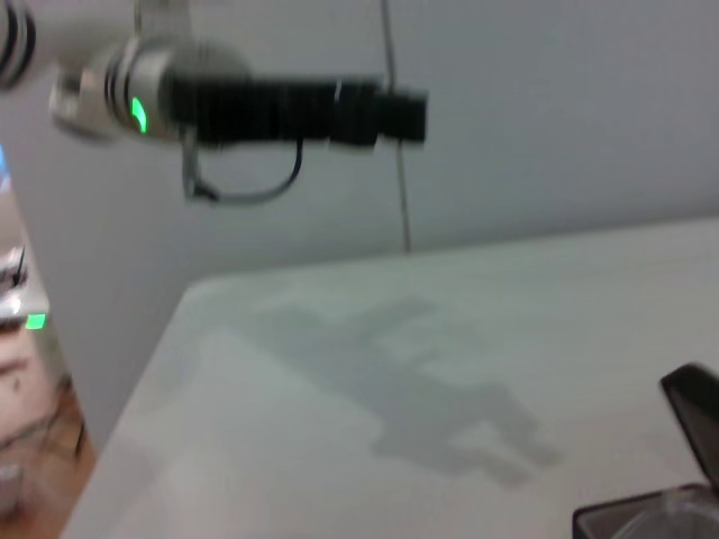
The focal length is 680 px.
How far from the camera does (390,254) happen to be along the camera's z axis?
71.1 cm

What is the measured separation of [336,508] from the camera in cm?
33.0

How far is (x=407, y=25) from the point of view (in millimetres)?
626

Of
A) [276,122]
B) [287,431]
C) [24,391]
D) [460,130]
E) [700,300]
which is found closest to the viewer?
[276,122]

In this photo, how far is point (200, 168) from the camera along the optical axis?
26.16 inches

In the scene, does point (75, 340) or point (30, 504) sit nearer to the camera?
point (75, 340)

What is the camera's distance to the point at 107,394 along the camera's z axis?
2.439 ft

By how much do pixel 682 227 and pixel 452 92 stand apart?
27.4cm

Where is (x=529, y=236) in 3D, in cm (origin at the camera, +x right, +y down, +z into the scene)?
(17.0, -3.8, 71.3)

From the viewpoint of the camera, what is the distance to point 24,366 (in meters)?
2.15

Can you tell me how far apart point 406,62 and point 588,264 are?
25.1 centimetres

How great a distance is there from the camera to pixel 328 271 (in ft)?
2.21

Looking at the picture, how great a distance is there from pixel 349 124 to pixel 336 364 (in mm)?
214

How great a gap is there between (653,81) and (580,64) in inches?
2.95

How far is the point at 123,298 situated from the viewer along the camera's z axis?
70.4 cm

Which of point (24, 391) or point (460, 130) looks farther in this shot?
point (24, 391)

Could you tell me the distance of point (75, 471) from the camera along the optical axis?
158.5cm

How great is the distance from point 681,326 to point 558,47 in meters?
0.30

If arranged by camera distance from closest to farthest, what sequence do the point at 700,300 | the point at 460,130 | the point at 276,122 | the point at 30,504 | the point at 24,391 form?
the point at 276,122 → the point at 700,300 → the point at 460,130 → the point at 30,504 → the point at 24,391

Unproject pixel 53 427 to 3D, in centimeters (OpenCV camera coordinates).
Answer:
(-81.7, 40.5, 179.1)

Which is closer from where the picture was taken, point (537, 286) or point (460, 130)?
point (537, 286)

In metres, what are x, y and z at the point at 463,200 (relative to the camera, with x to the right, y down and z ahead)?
(0.098, -0.073, 0.692)
